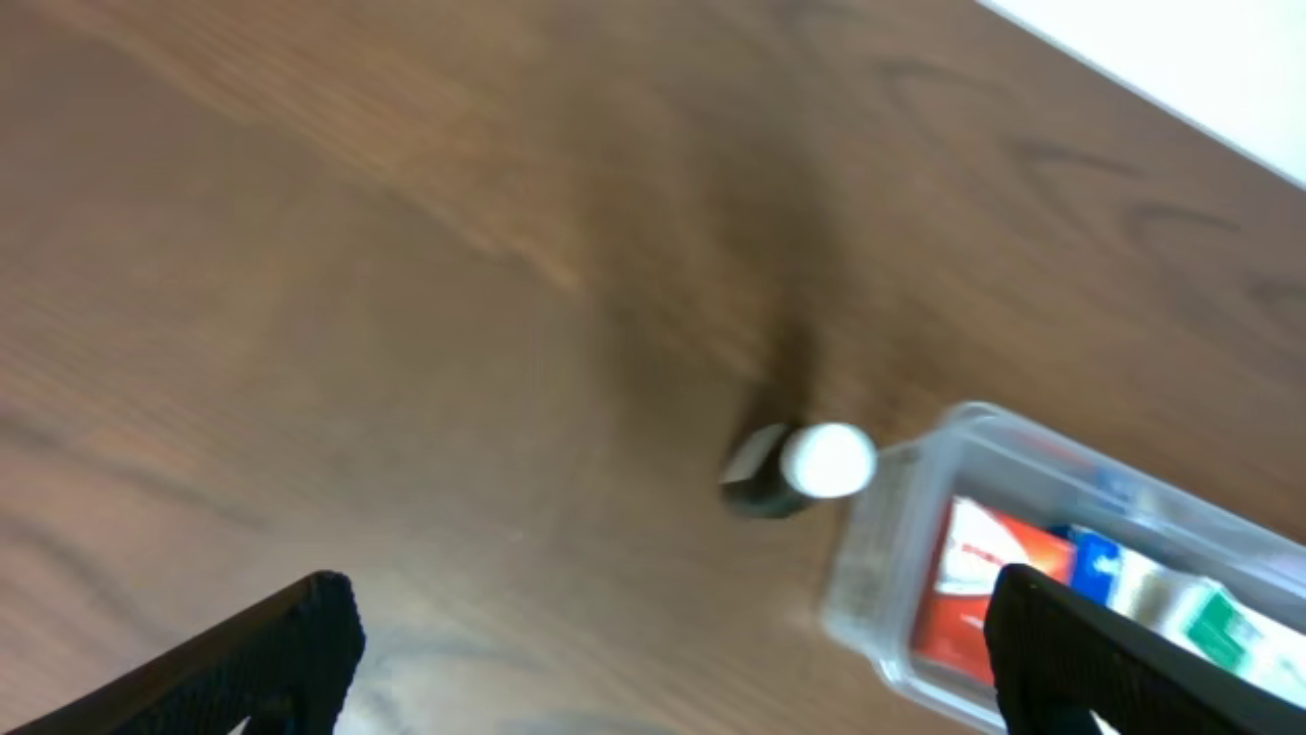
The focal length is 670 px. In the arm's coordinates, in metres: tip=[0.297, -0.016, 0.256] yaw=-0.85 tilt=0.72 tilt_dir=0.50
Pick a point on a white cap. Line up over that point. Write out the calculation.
White cap: at (827, 460)
Where the gripper would land: (557, 549)
Gap right in the image ≈ 0.100 m
Gap up in the image ≈ 0.038 m
Image right, in the arm's axes = (cos(yaw), sin(yaw)) = (cos(-0.85), sin(-0.85)) = (0.660, -0.751)
Image up, in the arm's axes = (-sin(yaw), cos(yaw)) = (0.751, 0.660)
Move = gap right * image right + gap up * image up = 0.100 * (0.660, -0.751) + 0.038 * (0.751, 0.660) = (0.095, -0.050) m
Target = tip + move = (0.297, -0.016) + (0.095, -0.050) = (0.392, -0.066) m
Length of the move = sqrt(0.095^2 + (-0.050)^2) = 0.107 m
Lined up before the move (within 0.02 m)? 0.107 >= 0.02, so no
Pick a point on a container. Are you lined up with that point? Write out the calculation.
Container: at (990, 458)
Where the gripper would land: (557, 549)
Gap right in the image ≈ 0.213 m
Gap up in the image ≈ 0.047 m
Image right, in the arm's axes = (cos(yaw), sin(yaw)) = (cos(-0.85), sin(-0.85)) = (0.660, -0.751)
Image up, in the arm's axes = (-sin(yaw), cos(yaw)) = (0.751, 0.660)
Move = gap right * image right + gap up * image up = 0.213 * (0.660, -0.751) + 0.047 * (0.751, 0.660) = (0.176, -0.129) m
Target = tip + move = (0.297, -0.016) + (0.176, -0.129) = (0.473, -0.145) m
Length of the move = sqrt(0.176^2 + (-0.129)^2) = 0.218 m
Lined up (within 0.02 m)? 0.218 >= 0.02, so no
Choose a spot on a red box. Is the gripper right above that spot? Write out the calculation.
Red box: at (990, 542)
Where the gripper would land: (557, 549)
Gap right in the image ≈ 0.224 m
Gap up in the image ≈ 0.005 m
Image right, in the arm's axes = (cos(yaw), sin(yaw)) = (cos(-0.85), sin(-0.85)) = (0.660, -0.751)
Image up, in the arm's axes = (-sin(yaw), cos(yaw)) = (0.751, 0.660)
Move = gap right * image right + gap up * image up = 0.224 * (0.660, -0.751) + 0.005 * (0.751, 0.660) = (0.152, -0.165) m
Target = tip + move = (0.297, -0.016) + (0.152, -0.165) = (0.449, -0.181) m
Length of the move = sqrt(0.152^2 + (-0.165)^2) = 0.224 m
Lined up (within 0.02 m)? 0.224 >= 0.02, so no
